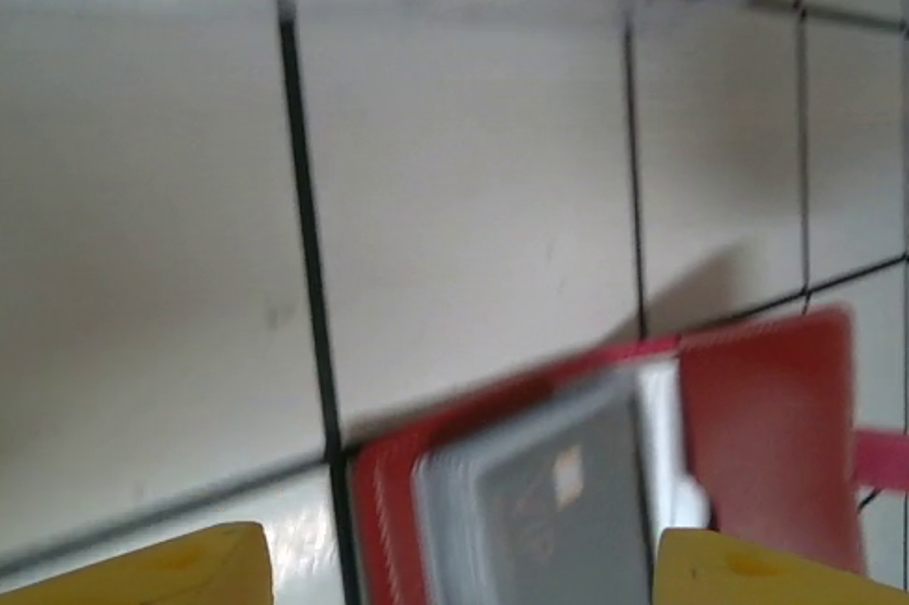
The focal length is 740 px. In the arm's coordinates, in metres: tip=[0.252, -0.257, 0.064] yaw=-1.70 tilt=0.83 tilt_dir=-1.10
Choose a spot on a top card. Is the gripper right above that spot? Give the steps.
Top card: at (561, 559)
Spot straight below the gripper: (266, 474)
Offset right in the picture ~ 0.064 m
Offset up in the picture ~ -0.028 m
Picture right, in the arm's axes = (cos(yaw), sin(yaw)) = (cos(-1.70), sin(-1.70)) = (-0.129, -0.992)
Picture up, in the arm's axes = (-sin(yaw), cos(yaw)) = (0.992, -0.129)
Move = offset right * picture right + offset up * picture up = 0.064 * (-0.129, -0.992) + (-0.028) * (0.992, -0.129) = (-0.036, -0.060) m
New position = tip + move = (0.252, -0.257) + (-0.036, -0.060) = (0.216, -0.317) m
Length of the move = sqrt((-0.036)**2 + (-0.060)**2) = 0.070 m
Lined up (within 0.02 m)? 0.070 >= 0.02, so no
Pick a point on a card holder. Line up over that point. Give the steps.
Card holder: at (773, 417)
Spot straight below the gripper: (266, 474)
Offset right in the picture ~ 0.141 m
Offset up in the picture ~ -0.005 m (measured in the arm's xy plane; from this camera angle, the point appears above the landing spot)
Picture right, in the arm's axes = (cos(yaw), sin(yaw)) = (cos(-1.70), sin(-1.70)) = (-0.129, -0.992)
Picture up, in the arm's axes = (-sin(yaw), cos(yaw)) = (0.992, -0.129)
Move = offset right * picture right + offset up * picture up = 0.141 * (-0.129, -0.992) + (-0.005) * (0.992, -0.129) = (-0.023, -0.139) m
New position = tip + move = (0.252, -0.257) + (-0.023, -0.139) = (0.229, -0.396) m
Length of the move = sqrt((-0.023)**2 + (-0.139)**2) = 0.141 m
Lined up to begin with (within 0.02 m)? 0.141 >= 0.02, so no
